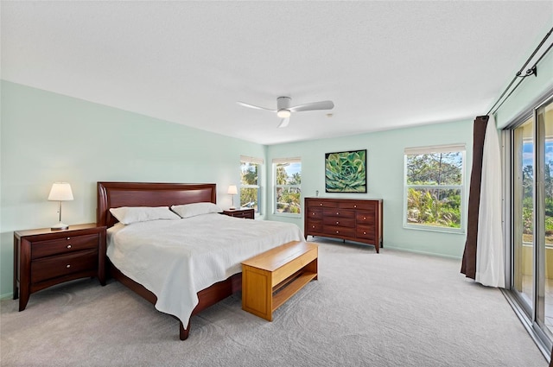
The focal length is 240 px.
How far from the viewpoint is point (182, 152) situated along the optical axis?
15.3 feet

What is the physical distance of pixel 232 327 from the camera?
2.21 meters

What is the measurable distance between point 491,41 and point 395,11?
37.6 inches

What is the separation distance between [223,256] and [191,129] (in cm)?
324

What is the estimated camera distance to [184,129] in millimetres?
4699

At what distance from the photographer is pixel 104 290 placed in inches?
117

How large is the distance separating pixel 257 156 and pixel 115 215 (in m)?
3.72

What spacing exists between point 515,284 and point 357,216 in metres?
2.38

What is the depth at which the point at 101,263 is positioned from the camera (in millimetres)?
3062

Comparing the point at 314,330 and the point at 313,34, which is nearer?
the point at 313,34

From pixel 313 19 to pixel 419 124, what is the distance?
3.75 metres

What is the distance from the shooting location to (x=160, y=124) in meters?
4.29

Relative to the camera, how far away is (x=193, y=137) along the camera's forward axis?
486 cm

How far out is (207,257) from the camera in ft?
7.50

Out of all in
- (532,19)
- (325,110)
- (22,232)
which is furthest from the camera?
(325,110)

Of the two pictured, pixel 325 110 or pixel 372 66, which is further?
pixel 325 110

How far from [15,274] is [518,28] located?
5244mm

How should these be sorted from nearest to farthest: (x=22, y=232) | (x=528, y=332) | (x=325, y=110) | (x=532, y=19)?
(x=532, y=19) → (x=528, y=332) → (x=22, y=232) → (x=325, y=110)

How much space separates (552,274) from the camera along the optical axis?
6.89 ft

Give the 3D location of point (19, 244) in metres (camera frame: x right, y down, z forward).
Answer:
(-2.72, 0.65, 2.55)

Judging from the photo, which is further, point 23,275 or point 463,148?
point 463,148

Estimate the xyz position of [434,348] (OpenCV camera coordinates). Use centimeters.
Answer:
(127, 133, 194)

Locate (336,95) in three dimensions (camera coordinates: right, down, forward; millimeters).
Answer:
(763, -1119, 3055)
